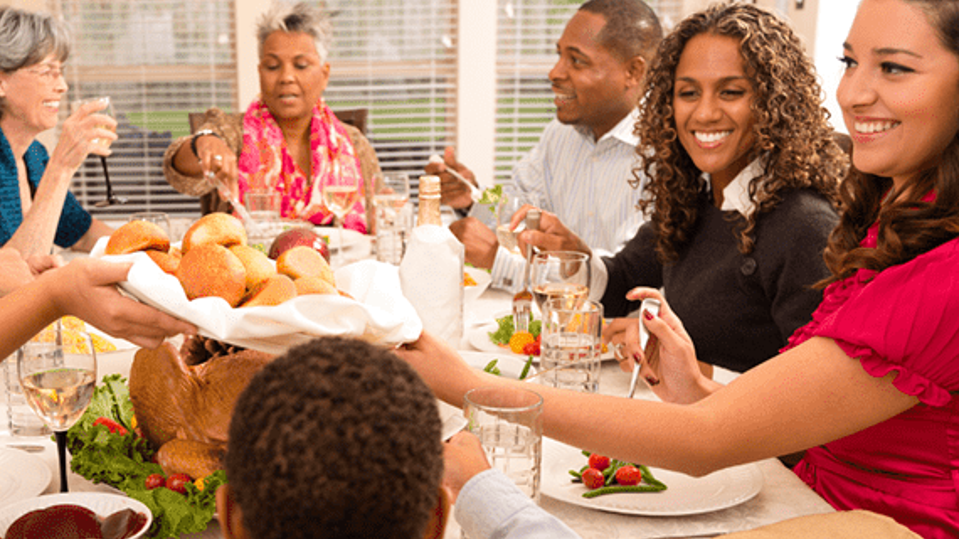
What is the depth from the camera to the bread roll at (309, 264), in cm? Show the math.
Edge pixels: (276, 260), (332, 272)
Physical size across the view ~ 7.6 cm
Size in the image = sqrt((332 - 276)**2 + (272 - 260)**2) = 57 px
Focal length ~ 1040 px
Depth = focal length * physical size / size in the image = 1040 * 7.6 / 57 = 138.7 cm
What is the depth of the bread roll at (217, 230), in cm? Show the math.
Edge pixels: (182, 242), (246, 234)
Physical size across the view ~ 8.5 cm
Size in the image = sqrt((246 - 182)**2 + (242 - 234)**2) = 64 px
Depth = focal length * physical size / size in the image = 1040 * 8.5 / 64 = 138.1 cm
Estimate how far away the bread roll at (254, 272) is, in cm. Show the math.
Edge pixels: (237, 245), (255, 293)
Physical size across the view ~ 6.6 cm
Size in the image = sqrt((255 - 237)**2 + (293 - 245)**2) = 51 px
Depth = focal length * physical size / size in the image = 1040 * 6.6 / 51 = 134.6 cm
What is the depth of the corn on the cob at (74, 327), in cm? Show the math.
Edge pixels: (46, 327), (117, 349)
Physical size across the view ~ 9.4 cm
Size in the image = sqrt((117 - 46)**2 + (349 - 327)**2) = 74 px
Depth = focal length * physical size / size in the image = 1040 * 9.4 / 74 = 132.1 cm
